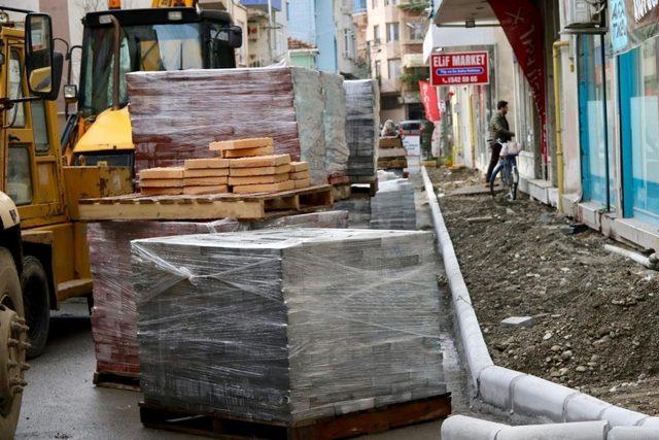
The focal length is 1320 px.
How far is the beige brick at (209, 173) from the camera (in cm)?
988.3
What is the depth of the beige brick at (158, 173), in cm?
1003.9
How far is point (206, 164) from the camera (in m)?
9.91
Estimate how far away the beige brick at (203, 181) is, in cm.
987.5
